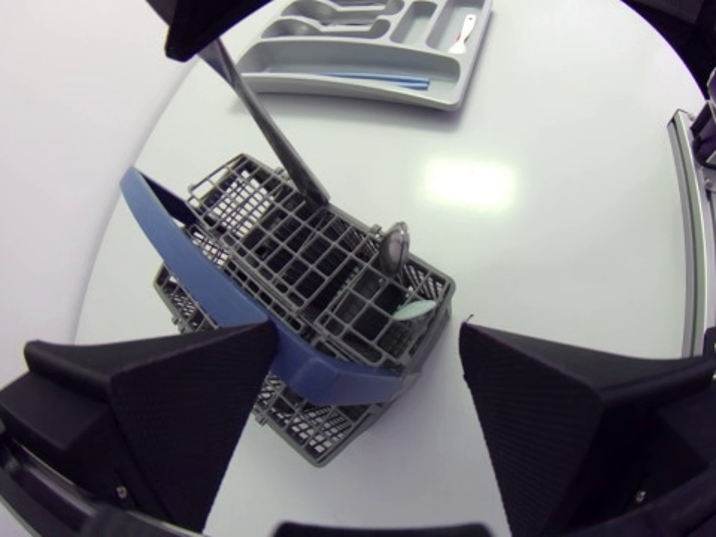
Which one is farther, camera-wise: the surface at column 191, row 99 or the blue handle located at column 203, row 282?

The surface at column 191, row 99

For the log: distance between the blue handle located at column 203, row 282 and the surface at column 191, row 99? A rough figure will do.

Around 0.59 metres

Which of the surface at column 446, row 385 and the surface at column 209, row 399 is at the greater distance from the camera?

The surface at column 446, row 385

